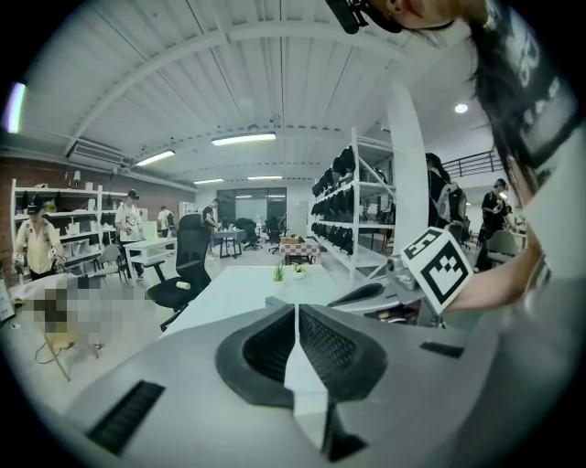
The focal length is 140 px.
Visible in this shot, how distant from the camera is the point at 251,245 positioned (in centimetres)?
492.5

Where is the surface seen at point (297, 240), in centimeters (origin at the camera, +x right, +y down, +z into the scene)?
(5.2, 12.3, 233.9)

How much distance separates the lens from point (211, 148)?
2.993 metres

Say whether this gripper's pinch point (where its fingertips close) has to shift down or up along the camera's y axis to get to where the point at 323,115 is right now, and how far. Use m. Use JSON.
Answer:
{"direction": "up", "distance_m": 2.199}

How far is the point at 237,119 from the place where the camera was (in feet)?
6.619

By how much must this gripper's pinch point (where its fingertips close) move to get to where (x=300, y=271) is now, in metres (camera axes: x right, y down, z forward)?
(0.027, 0.142, 0.593)

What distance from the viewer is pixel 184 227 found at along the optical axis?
1322mm

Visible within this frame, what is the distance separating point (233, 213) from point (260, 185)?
1.403m

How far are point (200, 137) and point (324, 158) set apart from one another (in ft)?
11.200

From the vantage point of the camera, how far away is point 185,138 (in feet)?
7.434

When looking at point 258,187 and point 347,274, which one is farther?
point 258,187

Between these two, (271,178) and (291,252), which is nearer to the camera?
(291,252)

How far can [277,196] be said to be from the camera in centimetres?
468.3

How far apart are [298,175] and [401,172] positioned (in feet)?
12.424

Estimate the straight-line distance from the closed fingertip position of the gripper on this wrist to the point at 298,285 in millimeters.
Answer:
572

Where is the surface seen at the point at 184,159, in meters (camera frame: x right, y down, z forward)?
(-3.334, -2.268, 3.245)

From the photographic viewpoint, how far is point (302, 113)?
6.528ft

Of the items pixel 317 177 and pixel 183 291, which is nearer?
pixel 183 291

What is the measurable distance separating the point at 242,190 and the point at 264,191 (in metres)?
0.792

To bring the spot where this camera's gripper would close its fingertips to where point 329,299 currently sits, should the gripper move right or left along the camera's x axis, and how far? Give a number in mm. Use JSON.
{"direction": "right", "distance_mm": 135}

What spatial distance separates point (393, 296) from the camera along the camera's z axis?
0.474ft

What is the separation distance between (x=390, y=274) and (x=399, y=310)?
0.057 meters

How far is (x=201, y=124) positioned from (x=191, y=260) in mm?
2607

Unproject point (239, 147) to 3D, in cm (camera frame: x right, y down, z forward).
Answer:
(-144.1, -228.1, 315.9)

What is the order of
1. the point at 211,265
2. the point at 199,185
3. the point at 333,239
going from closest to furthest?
the point at 333,239, the point at 211,265, the point at 199,185

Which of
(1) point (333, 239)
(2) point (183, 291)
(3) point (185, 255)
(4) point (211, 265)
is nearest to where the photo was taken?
(2) point (183, 291)

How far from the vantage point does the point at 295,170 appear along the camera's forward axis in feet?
14.672
